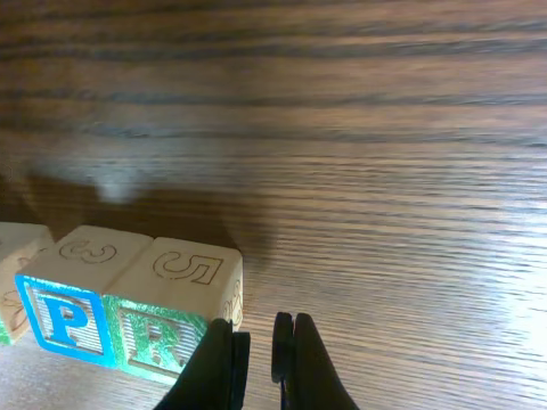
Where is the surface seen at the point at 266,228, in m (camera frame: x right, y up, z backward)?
(-0.002, -0.007, -0.110)

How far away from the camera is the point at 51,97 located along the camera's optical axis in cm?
10.7

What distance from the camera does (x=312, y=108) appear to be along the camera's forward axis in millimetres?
92

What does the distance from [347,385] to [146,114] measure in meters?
0.111

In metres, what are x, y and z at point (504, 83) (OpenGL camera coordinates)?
(0.048, 0.026, -0.082)

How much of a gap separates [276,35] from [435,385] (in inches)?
4.49

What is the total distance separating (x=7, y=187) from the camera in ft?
0.414

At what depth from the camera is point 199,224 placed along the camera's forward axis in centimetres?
11.5

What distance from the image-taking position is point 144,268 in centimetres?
10.6

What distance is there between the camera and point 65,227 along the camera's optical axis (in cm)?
12.8

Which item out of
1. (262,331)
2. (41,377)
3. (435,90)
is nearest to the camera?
(435,90)

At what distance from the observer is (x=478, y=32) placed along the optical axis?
0.261 ft

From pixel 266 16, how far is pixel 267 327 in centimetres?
9.5

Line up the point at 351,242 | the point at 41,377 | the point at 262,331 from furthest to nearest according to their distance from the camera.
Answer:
the point at 41,377 → the point at 262,331 → the point at 351,242

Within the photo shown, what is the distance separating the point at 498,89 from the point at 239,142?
0.060 m

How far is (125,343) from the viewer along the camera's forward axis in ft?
0.333

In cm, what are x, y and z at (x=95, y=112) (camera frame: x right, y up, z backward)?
(-5.3, 2.8, -10.6)

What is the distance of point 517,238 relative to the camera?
0.314 feet

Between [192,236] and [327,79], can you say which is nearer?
[327,79]

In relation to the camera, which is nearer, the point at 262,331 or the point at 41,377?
the point at 262,331

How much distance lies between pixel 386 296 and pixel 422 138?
0.047 metres

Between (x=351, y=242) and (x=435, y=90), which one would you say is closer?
(x=435, y=90)

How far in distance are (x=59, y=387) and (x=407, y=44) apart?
21.0 cm
